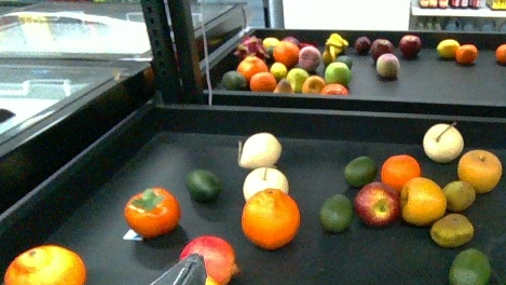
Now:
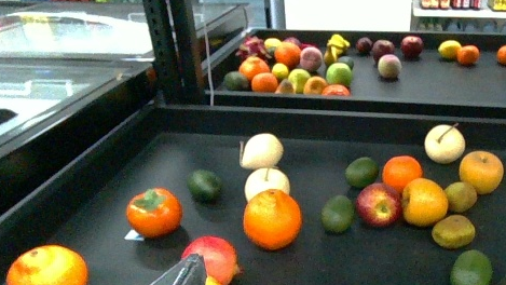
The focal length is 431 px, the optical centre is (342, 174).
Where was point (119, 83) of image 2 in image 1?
[117, 83]
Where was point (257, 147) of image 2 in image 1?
[255, 146]
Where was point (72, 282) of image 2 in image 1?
[71, 282]
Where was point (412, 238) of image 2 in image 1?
[411, 237]
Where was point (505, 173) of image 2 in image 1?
[503, 171]
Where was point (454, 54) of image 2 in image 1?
[453, 53]
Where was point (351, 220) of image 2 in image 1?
[349, 220]
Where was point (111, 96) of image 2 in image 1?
[109, 96]
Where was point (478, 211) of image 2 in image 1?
[477, 209]
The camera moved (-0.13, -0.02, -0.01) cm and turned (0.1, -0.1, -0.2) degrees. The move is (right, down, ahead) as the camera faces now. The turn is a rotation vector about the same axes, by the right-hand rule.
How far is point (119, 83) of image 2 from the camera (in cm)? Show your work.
Match in image 1: (117, 83)
Lens distortion: small
Without the rotation = (117, 83) rotated by (-0.1, 0.1, 0.2) degrees = (118, 83)
Shift in x = 118 - 119 = -1 px, too small to triangulate
Estimated depth ≈ 109.7 cm
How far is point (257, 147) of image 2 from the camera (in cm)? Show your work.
Match in image 1: (255, 146)
Lens distortion: small
Without the rotation = (255, 146) rotated by (-0.1, 0.1, 0.2) degrees = (256, 146)
Shift in x = 256 - 257 = -1 px, too small to triangulate
Estimated depth ≈ 96.1 cm
